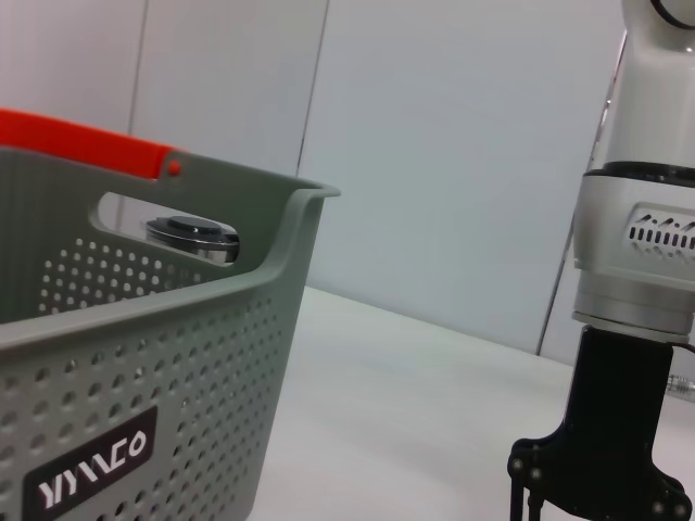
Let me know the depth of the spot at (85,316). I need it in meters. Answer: 0.187 meters
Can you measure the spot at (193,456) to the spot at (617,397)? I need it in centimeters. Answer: 20.7 centimeters
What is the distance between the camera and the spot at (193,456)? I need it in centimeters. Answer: 27.3 centimeters
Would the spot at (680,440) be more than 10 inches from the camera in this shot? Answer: Yes
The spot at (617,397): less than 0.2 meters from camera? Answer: No
